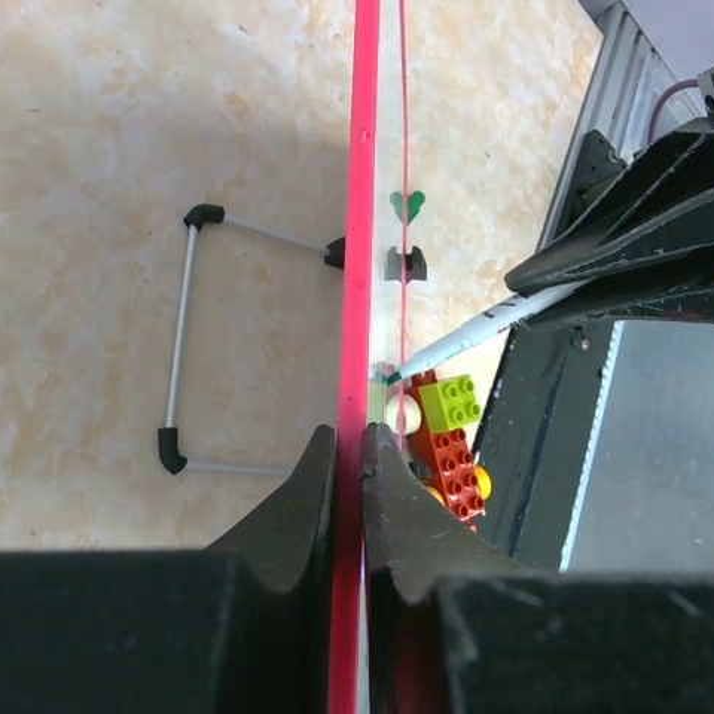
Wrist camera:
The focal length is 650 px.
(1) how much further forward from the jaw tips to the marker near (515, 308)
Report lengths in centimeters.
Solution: 8.4 cm from the fingertips.
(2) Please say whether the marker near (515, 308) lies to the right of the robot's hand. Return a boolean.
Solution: true
